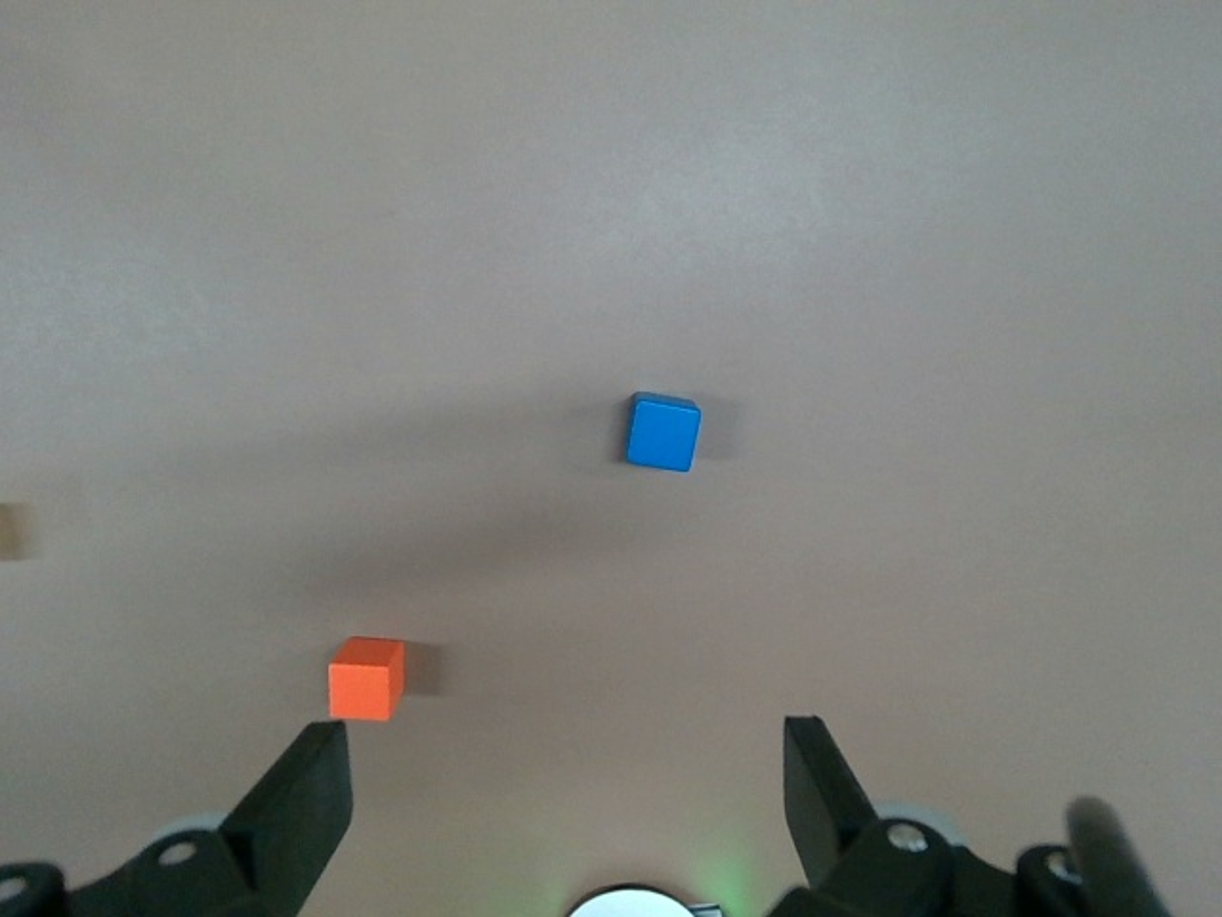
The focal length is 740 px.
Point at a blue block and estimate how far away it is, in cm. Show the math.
Position in the image: (663, 430)
Endpoints: (657, 469), (669, 397)
Span in pixels = √((669 − 657)² + (469 − 397)²) = 73 px
Actual span ≈ 5.5 cm
Depth = focal length × actual span ÷ span in pixels = 740 × 5.5 ÷ 73 = 55.8 cm
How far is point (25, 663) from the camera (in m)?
0.658
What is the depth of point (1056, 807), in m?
0.692
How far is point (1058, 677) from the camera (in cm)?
66.0
